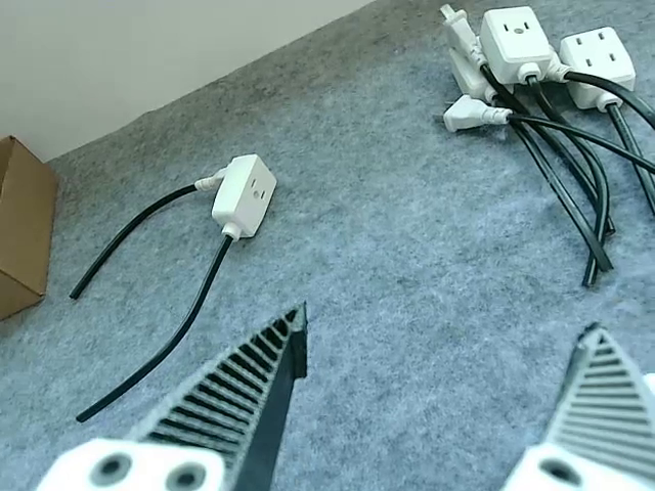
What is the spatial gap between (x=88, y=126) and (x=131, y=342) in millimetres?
294

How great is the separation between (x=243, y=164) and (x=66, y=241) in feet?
0.649

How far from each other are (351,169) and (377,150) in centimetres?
2.4

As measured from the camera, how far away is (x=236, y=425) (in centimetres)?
9.0

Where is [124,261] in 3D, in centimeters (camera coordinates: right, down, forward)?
(-16.5, 1.0, 37.2)

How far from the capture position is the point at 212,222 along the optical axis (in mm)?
364

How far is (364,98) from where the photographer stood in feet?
1.294

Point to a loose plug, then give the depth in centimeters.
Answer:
(465, 113), 31.8 centimeters

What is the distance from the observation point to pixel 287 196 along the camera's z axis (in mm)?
349

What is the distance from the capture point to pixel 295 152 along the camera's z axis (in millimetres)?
381

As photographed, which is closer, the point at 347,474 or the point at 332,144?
the point at 347,474

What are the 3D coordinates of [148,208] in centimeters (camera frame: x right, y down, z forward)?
(-15.6, -3.5, 40.0)

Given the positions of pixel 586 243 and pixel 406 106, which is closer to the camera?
pixel 586 243

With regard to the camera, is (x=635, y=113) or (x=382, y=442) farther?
(x=635, y=113)

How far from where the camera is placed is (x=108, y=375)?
301mm

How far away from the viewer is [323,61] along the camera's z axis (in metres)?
0.458

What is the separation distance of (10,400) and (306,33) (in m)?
0.411

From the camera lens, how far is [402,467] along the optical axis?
0.672ft
